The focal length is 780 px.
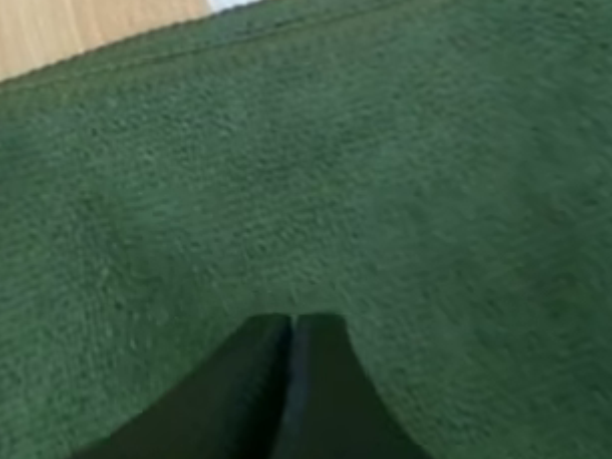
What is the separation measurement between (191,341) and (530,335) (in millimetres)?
65

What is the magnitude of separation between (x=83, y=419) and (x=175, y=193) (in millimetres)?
46

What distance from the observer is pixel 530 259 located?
0.15 metres

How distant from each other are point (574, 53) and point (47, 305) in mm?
115

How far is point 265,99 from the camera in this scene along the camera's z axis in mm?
162

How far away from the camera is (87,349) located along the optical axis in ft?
0.51

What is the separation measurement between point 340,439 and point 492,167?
0.291 feet

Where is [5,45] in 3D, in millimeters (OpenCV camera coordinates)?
(-64, -39, 169)

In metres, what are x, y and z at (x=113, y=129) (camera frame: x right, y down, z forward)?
(-0.039, -0.021, 0.163)

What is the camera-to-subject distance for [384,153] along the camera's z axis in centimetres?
15.9

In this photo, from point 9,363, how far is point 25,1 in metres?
0.08

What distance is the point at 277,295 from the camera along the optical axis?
157mm

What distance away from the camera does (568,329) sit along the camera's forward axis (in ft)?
0.49

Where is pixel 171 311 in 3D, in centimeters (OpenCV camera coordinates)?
(-2.6, 1.6, 15.6)

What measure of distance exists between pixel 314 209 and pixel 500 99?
0.146 ft

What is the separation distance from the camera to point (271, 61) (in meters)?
0.16

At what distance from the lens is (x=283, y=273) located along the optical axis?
15.7 centimetres

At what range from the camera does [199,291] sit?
15.7 cm
